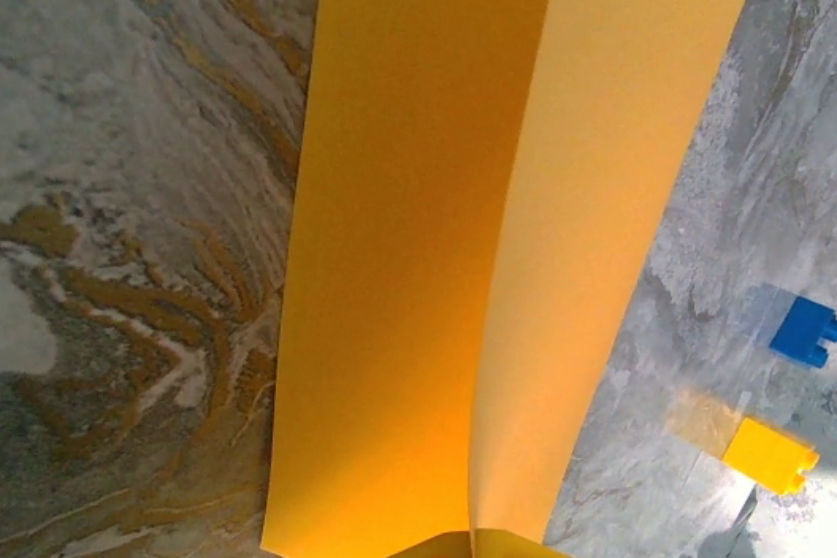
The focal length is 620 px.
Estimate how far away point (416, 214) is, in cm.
7.5
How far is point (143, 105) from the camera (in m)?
0.06
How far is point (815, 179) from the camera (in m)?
0.25
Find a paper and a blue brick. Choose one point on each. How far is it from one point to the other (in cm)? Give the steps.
Paper: at (454, 235), depth ≈ 7.6 cm
Blue brick: at (802, 330), depth ≈ 32.5 cm
Offset across the image ≈ 18.1 cm
Depth offset = 32.5 − 7.6 = 24.9 cm
Distance = √(offset across the image² + depth offset²) = √(18.1² + 24.9²) = 30.8 cm
